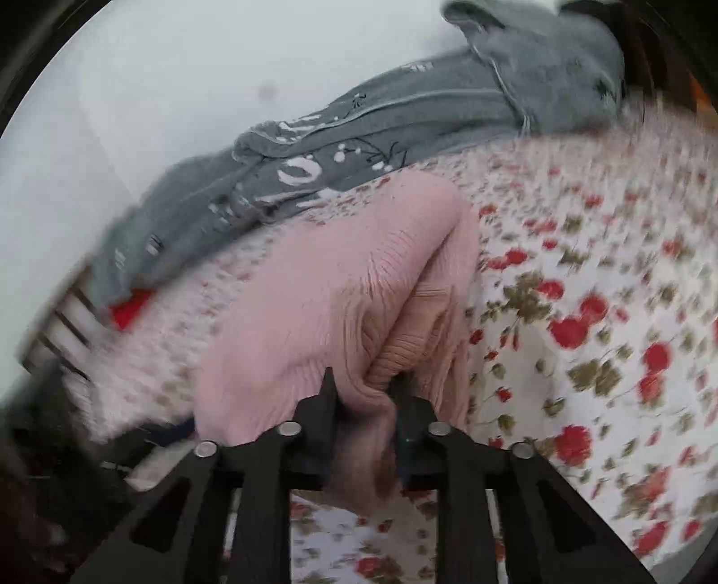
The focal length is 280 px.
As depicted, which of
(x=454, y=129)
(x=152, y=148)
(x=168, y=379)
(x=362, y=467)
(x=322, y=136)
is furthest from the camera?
(x=152, y=148)

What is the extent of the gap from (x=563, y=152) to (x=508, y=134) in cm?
14.0

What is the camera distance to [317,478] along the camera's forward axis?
6.5 centimetres

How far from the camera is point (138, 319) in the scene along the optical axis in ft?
2.418

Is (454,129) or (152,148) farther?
(152,148)

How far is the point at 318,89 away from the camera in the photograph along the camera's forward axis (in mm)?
649

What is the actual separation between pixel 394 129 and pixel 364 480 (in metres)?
0.528

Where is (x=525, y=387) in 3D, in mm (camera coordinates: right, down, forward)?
(80, 40, 116)

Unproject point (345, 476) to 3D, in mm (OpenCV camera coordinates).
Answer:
(-7, 62, 87)

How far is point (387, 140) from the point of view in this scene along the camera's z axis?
1.493 ft

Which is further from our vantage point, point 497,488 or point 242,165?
point 242,165

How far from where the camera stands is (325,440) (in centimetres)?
7.6

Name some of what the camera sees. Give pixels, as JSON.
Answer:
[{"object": "pink garment", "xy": [341, 288]}]

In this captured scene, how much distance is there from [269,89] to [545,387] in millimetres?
993

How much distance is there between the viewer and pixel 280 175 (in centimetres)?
52.2

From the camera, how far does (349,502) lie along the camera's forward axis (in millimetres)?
88

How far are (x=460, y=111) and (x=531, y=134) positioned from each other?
0.140 metres

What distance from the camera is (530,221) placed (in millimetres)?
200
